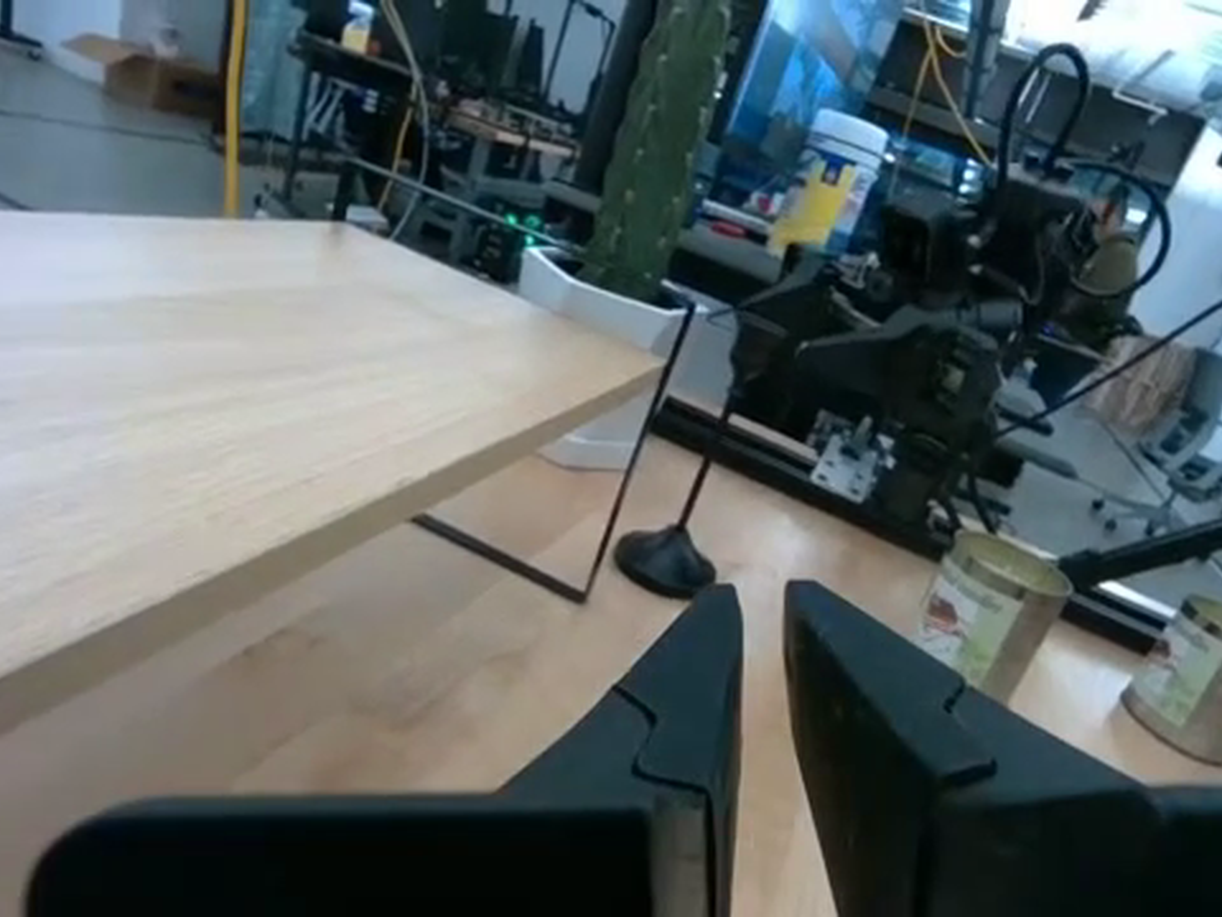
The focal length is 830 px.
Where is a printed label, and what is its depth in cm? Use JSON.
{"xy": [1190, 653], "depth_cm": 55.0}
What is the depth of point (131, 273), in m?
0.268
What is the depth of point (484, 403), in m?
0.274
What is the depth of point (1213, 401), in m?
4.398
